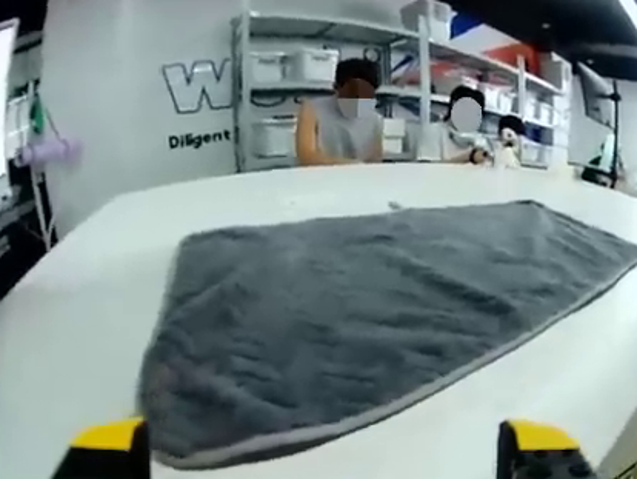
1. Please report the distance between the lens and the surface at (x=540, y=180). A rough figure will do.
105 cm
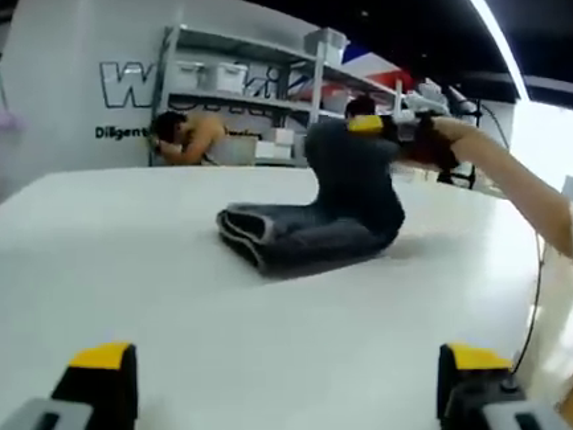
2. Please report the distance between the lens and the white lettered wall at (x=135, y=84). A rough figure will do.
209 cm
